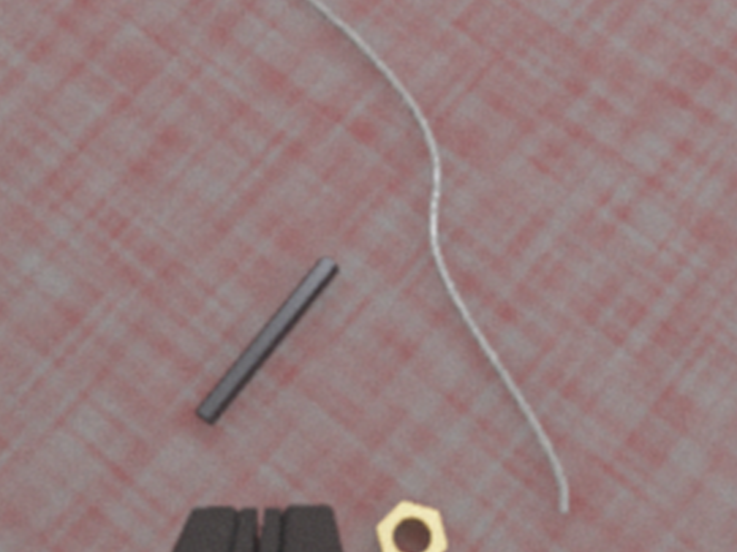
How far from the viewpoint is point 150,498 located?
0.359 metres

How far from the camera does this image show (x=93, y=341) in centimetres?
37.7

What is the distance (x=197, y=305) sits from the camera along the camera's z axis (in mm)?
382

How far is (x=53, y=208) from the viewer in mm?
394

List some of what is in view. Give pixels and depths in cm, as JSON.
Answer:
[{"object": "nut", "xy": [428, 523], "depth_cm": 34.7}]

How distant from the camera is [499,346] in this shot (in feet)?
1.237

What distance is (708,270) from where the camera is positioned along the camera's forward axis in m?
0.386

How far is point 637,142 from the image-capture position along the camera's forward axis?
0.403m
